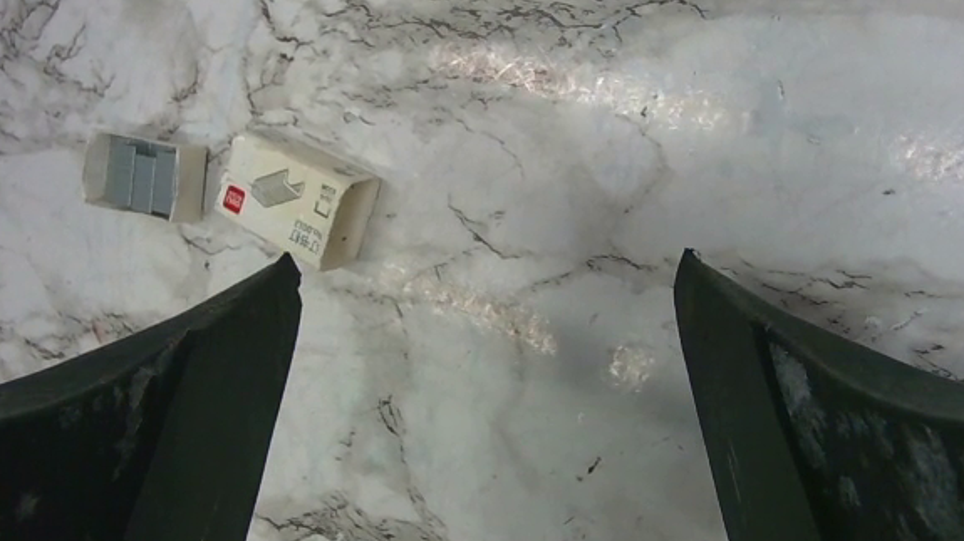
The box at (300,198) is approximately 0.03 m in width.
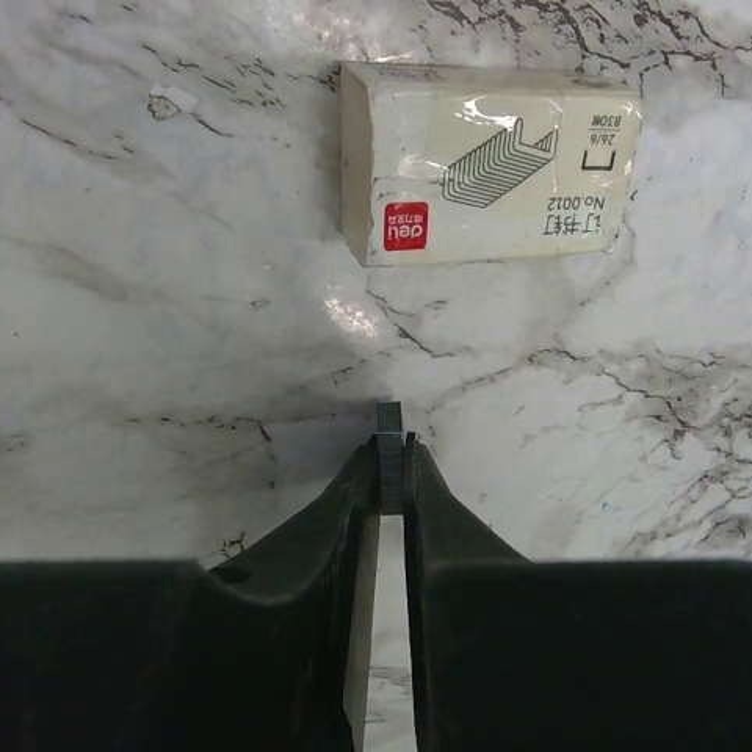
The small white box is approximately 0.03 m in width.
